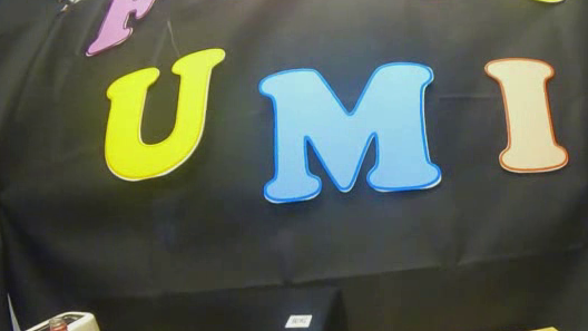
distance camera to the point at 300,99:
70.0cm
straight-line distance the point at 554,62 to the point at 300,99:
54.2cm
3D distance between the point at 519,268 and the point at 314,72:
59.5cm
